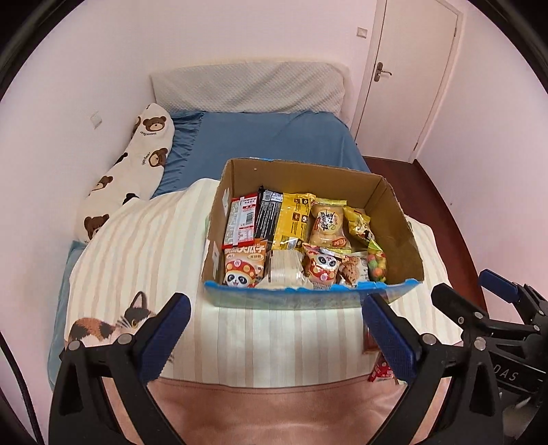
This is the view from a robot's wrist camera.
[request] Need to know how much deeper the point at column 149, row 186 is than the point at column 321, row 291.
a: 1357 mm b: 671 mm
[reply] b: 671 mm
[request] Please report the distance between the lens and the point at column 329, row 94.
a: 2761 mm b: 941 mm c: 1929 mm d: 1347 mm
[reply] d: 1347 mm
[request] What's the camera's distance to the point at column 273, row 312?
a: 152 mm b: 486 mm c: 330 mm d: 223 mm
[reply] c: 330 mm
